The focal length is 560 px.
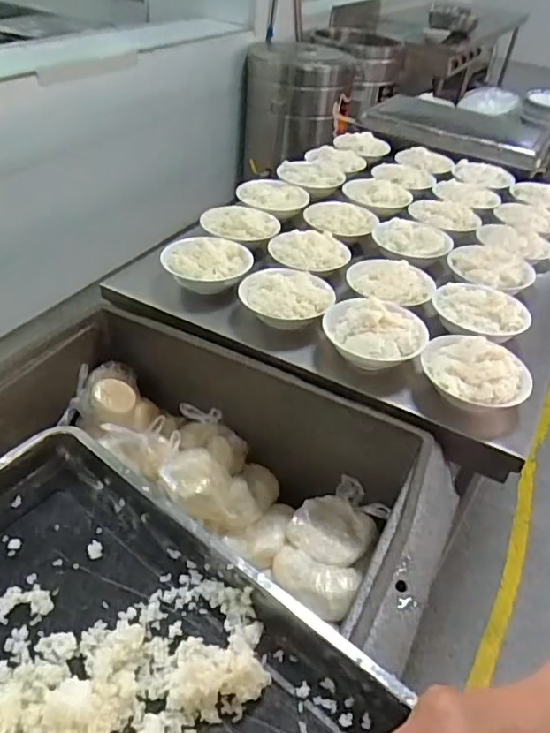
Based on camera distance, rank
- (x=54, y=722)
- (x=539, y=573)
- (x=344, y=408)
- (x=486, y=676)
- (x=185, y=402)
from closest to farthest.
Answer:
(x=54, y=722), (x=344, y=408), (x=185, y=402), (x=486, y=676), (x=539, y=573)

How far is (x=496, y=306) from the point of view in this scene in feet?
3.355

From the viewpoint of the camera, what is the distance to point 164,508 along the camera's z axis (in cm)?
63.5

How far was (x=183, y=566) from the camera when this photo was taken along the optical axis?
0.630 metres

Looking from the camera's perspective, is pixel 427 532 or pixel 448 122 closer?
pixel 427 532

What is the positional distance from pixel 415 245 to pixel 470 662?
1.034 metres

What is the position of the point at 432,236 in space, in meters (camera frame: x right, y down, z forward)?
(0.350, -0.289, 1.252)

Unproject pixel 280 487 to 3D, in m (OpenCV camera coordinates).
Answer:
(0.011, 0.228, 1.056)

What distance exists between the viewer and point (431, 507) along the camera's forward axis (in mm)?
770

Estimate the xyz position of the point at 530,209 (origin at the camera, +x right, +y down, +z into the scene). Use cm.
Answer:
(66.2, -40.6, 145.9)

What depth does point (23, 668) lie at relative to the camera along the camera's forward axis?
0.549 meters

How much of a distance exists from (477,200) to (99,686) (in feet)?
4.536

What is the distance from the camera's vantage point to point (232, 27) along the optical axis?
8.101 feet

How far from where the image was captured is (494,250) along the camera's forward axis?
1.222 m

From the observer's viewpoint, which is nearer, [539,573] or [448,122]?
[539,573]

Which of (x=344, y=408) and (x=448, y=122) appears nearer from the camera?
(x=344, y=408)

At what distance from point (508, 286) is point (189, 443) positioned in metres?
0.716

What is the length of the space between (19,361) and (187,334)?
10.86 inches

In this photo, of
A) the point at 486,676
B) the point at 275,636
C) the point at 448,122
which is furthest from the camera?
the point at 448,122

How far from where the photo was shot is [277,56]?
2.618 metres

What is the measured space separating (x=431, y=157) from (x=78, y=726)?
65.81 inches

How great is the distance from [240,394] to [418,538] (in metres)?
0.395

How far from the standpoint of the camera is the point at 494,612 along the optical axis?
1526 millimetres
